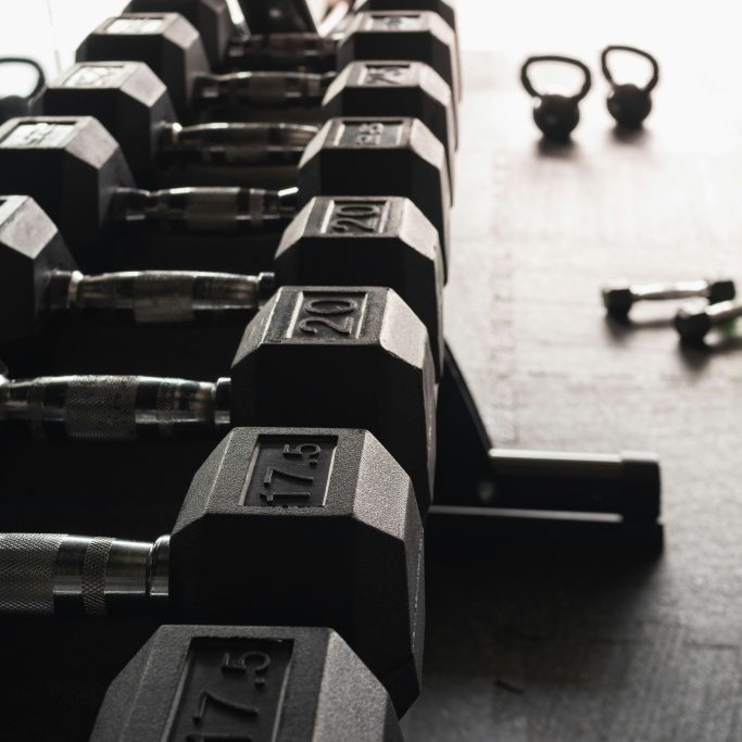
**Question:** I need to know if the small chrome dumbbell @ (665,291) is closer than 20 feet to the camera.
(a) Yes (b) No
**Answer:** (a) Yes

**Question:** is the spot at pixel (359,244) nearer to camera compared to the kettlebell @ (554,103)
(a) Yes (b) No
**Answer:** (a) Yes

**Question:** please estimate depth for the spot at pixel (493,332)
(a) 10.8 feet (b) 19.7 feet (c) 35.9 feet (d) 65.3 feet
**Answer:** (a) 10.8 feet

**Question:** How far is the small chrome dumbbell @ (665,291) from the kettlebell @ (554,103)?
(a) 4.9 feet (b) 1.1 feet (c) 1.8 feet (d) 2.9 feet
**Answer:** (d) 2.9 feet

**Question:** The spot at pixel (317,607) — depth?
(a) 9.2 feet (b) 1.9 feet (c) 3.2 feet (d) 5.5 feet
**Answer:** (d) 5.5 feet

